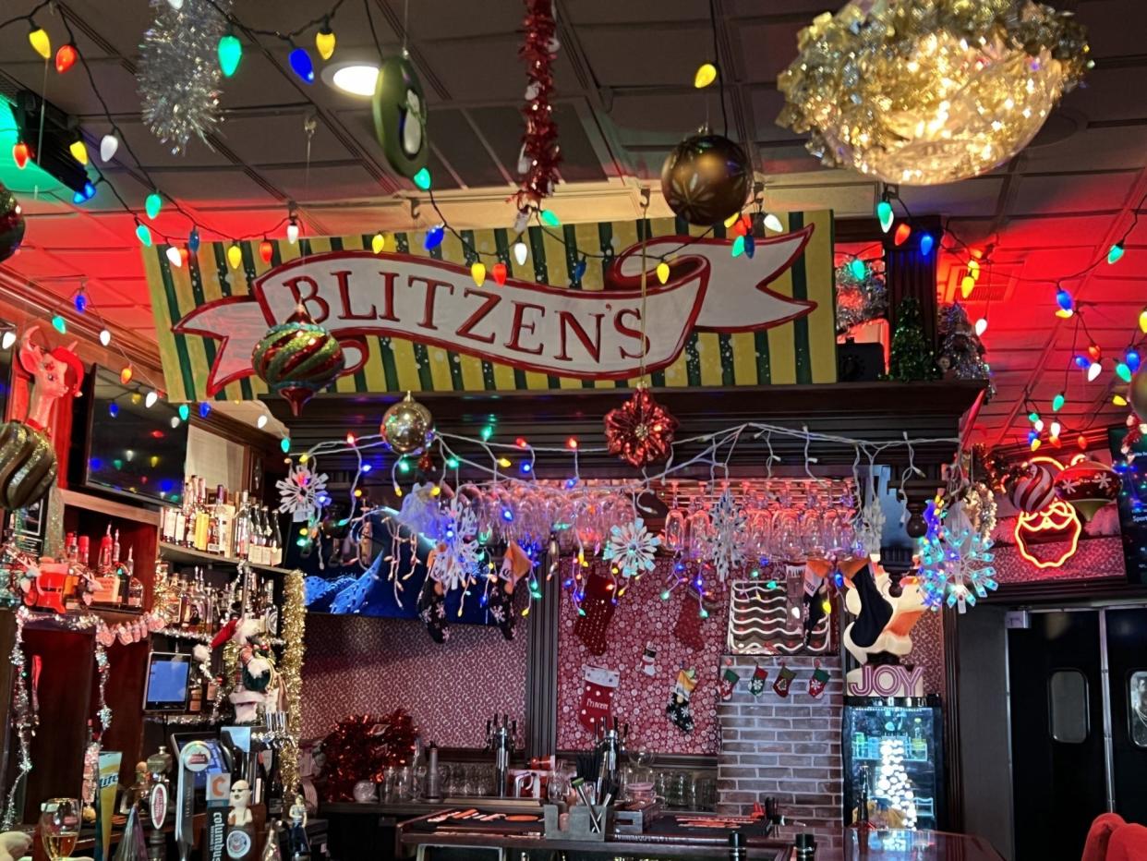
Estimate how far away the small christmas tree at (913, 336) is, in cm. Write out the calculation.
Endpoints: (911, 297), (911, 382)
Real span ≈ 33.7 cm
Span in the image = 382 - 297 = 85 px
Focal length ≈ 1230 px
Distance from the camera = focal length * real span / span in the image = 1230 * 33.7 / 85 = 487.7 cm
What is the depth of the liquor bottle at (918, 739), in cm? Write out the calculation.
Endpoints: (919, 717), (919, 761)
Real span ≈ 30.2 cm
Span in the image = 761 - 717 = 44 px
Distance from the camera = focal length * real span / span in the image = 1230 * 30.2 / 44 = 844.2 cm
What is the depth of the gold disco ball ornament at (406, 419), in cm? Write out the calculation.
Endpoints: (388, 446), (427, 408)
Real span ≈ 20.2 cm
Span in the image = sqrt((427 - 388)^2 + (446 - 408)^2) = 54 px
Distance from the camera = focal length * real span / span in the image = 1230 * 20.2 / 54 = 460.1 cm
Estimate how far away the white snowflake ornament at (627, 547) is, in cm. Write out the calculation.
Endpoints: (637, 517), (637, 576)
Real span ≈ 25.4 cm
Span in the image = 576 - 517 = 59 px
Distance from the camera = focal length * real span / span in the image = 1230 * 25.4 / 59 = 529.5 cm
